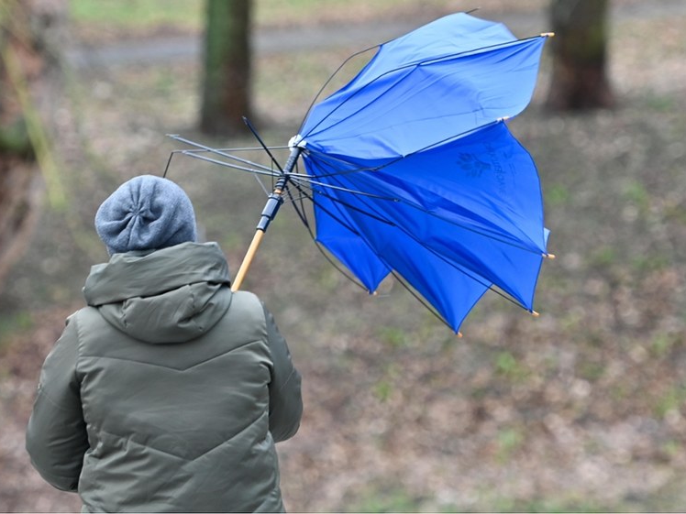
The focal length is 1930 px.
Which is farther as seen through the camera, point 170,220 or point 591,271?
point 591,271

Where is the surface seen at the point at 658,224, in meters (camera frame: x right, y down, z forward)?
(3.12, -0.33, 19.13)

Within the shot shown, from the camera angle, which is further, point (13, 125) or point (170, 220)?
point (13, 125)

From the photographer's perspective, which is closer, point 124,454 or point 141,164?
point 124,454

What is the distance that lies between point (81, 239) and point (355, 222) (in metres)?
13.9

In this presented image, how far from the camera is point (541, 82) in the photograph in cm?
2801

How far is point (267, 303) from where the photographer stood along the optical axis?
18.3 m

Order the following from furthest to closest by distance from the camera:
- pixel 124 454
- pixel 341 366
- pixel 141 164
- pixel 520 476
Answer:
pixel 141 164, pixel 341 366, pixel 520 476, pixel 124 454

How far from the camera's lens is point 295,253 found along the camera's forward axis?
20.0 meters

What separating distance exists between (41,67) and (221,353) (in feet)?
47.0

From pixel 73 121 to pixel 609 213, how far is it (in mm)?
9711

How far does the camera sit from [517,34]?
116 ft

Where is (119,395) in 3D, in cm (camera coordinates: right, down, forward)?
(-56, 35, 486)

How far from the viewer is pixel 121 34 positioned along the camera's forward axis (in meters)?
38.3

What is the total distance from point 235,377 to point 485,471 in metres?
9.96

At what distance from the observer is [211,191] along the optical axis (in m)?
21.8

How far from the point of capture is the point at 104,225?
16.5ft

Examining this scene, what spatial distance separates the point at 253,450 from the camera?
501 cm

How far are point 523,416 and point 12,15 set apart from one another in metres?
5.92

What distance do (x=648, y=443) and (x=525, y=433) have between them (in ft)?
3.47

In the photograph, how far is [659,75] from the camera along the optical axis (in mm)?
26980

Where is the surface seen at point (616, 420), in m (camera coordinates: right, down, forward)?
(2.19, 1.31, 15.46)

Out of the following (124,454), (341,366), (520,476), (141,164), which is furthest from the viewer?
(141,164)
